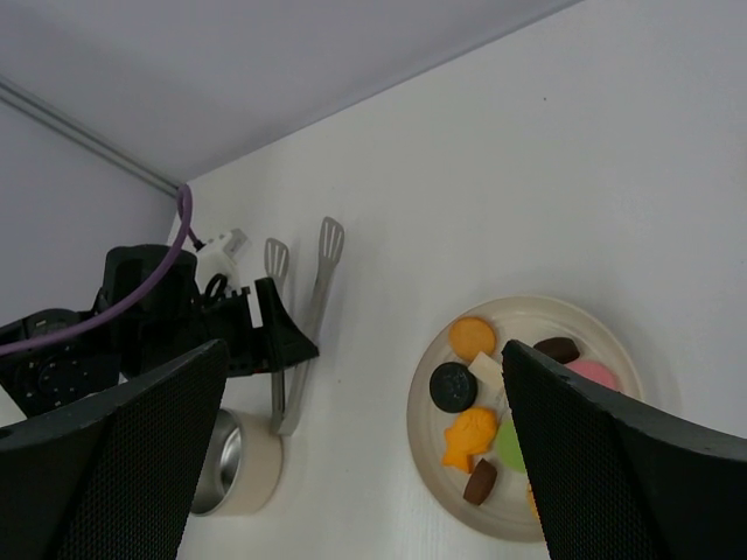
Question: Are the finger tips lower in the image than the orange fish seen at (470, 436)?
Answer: No.

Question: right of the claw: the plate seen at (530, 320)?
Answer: Yes.

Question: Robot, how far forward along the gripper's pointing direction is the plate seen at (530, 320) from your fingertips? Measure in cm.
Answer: 15.4

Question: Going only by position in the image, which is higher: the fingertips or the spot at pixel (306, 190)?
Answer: The spot at pixel (306, 190).

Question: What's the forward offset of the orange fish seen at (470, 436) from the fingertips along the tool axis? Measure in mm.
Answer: 68

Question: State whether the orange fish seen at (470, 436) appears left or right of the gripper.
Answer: right

